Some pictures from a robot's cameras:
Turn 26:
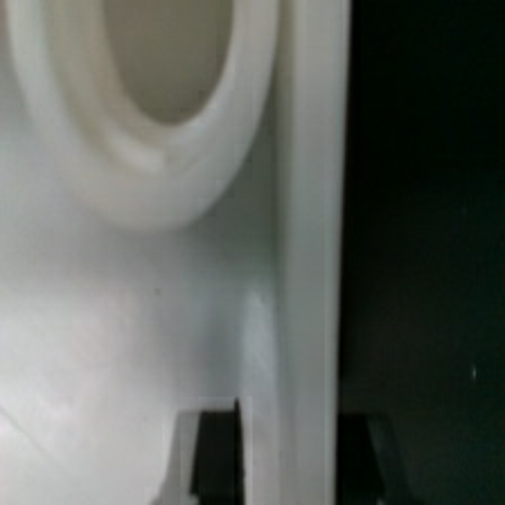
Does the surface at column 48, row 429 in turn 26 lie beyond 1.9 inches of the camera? Yes
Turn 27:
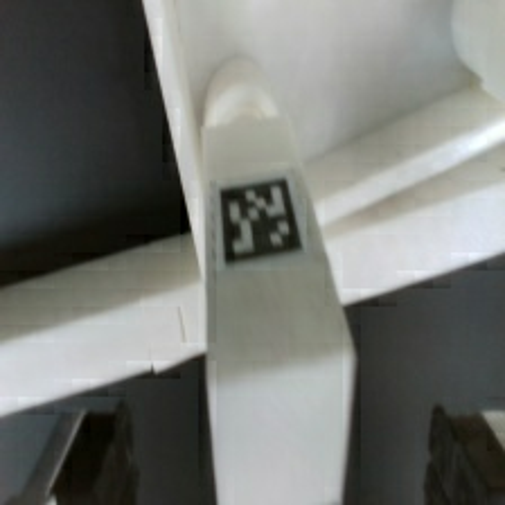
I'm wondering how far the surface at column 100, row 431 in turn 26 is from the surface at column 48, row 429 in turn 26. About 0.6 inches
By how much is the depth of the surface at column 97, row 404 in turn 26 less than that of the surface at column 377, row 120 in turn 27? 2.4 inches
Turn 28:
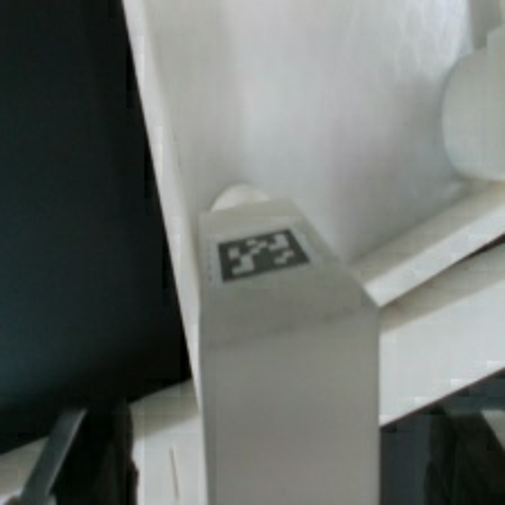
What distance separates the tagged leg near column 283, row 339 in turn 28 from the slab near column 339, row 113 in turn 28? About 4.7 inches
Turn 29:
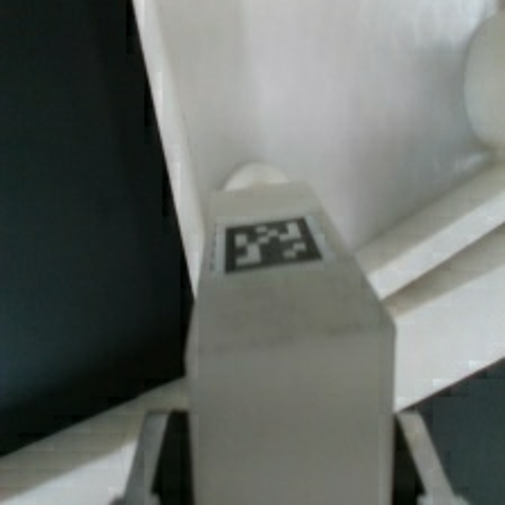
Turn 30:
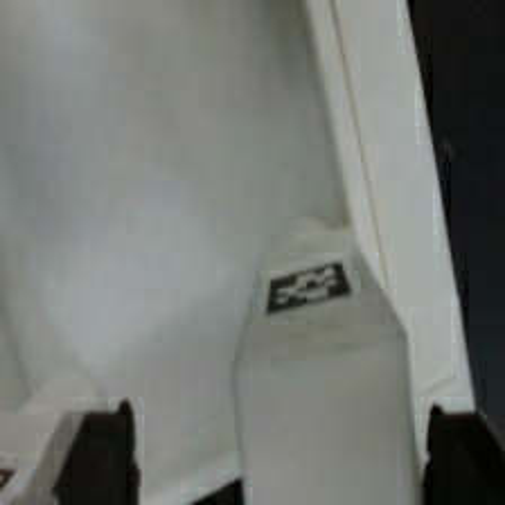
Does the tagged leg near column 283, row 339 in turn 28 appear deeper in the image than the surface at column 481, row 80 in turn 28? No
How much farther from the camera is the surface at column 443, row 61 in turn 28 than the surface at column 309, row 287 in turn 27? 3.3 inches
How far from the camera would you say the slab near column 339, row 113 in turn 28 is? About 6.4 inches
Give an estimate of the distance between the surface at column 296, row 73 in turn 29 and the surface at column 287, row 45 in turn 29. About 0.3 inches
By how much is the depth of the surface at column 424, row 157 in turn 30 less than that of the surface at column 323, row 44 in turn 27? 1.8 inches
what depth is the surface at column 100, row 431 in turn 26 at About 4.4 inches
